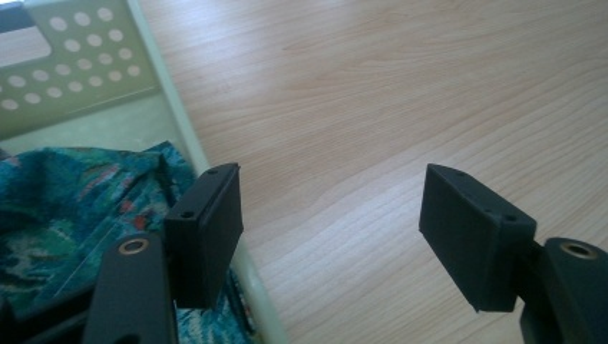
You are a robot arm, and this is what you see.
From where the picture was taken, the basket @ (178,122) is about 5.7 inches away.
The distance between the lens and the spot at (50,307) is 2.4 inches.
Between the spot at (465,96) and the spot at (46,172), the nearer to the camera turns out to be the spot at (46,172).
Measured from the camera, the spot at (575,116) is 10.6 inches away.
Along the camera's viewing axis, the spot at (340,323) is 6.9 inches out.
